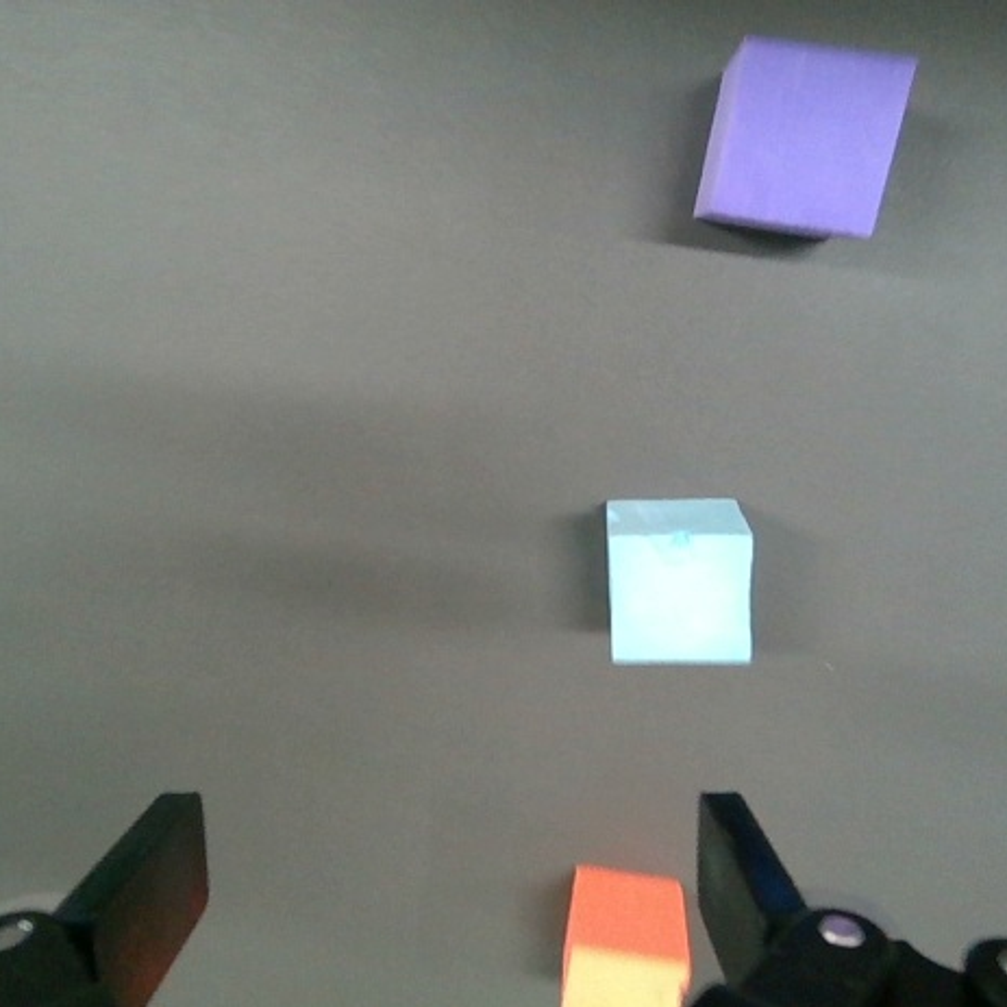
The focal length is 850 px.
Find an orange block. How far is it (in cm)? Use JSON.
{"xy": [627, 966], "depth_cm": 42.5}
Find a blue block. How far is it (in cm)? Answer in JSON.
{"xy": [681, 555], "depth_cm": 36.1}
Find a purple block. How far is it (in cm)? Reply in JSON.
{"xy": [801, 146], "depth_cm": 30.7}
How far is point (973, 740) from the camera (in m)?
0.43
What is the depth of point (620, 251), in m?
0.38
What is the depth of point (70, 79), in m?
0.39
